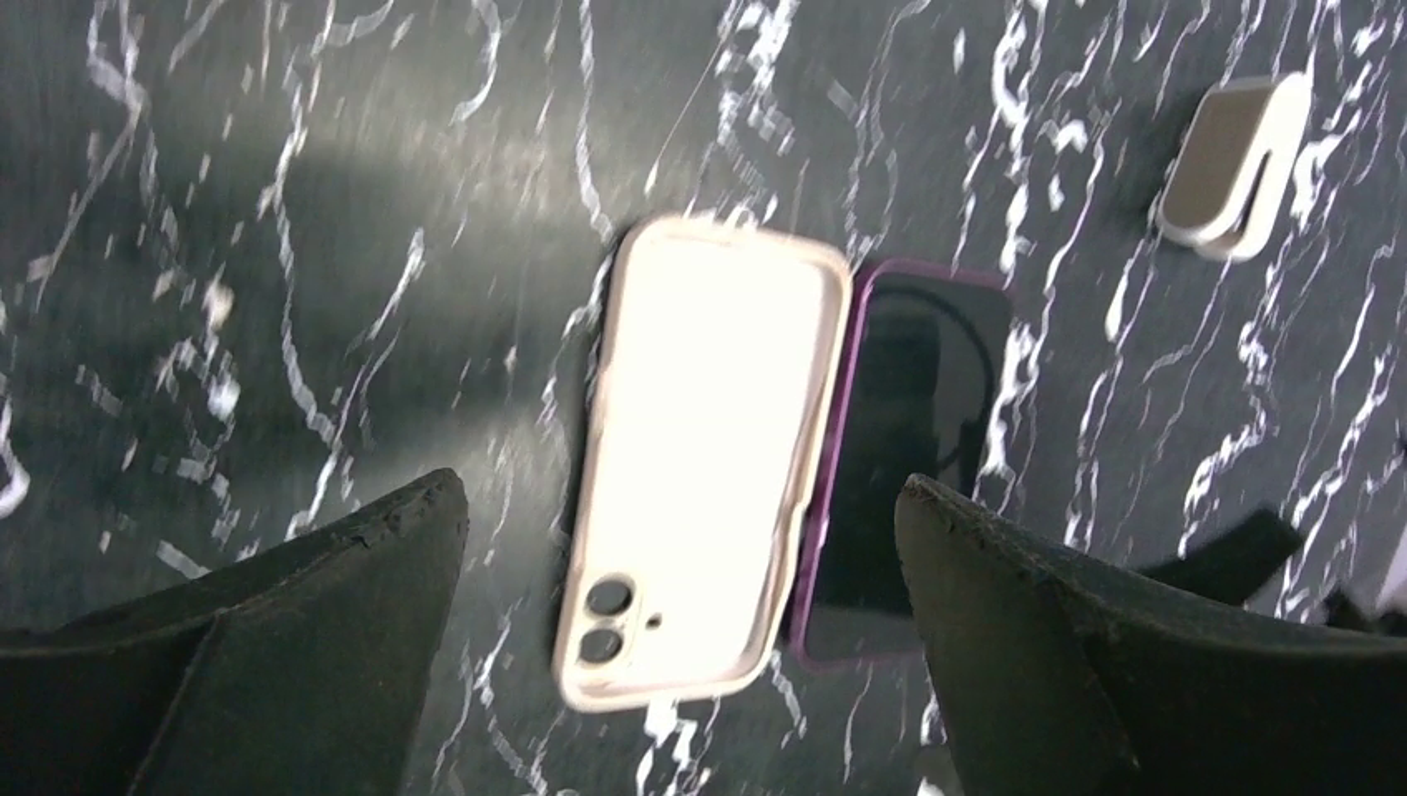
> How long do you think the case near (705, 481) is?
15.4 cm.
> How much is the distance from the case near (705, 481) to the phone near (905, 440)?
7.9 cm.
